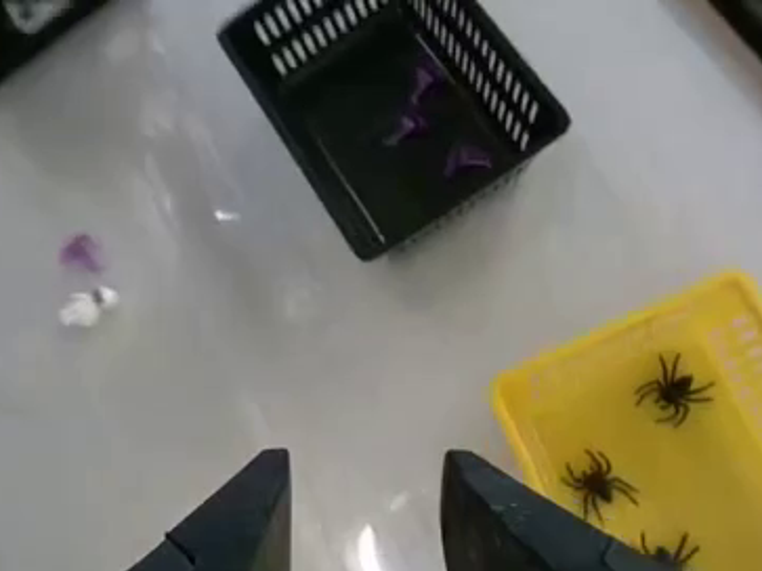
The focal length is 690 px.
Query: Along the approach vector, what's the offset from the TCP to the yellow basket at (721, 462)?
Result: 181 mm
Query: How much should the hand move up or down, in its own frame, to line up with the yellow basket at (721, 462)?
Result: down: 90 mm
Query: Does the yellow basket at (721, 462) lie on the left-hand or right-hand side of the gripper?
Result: right
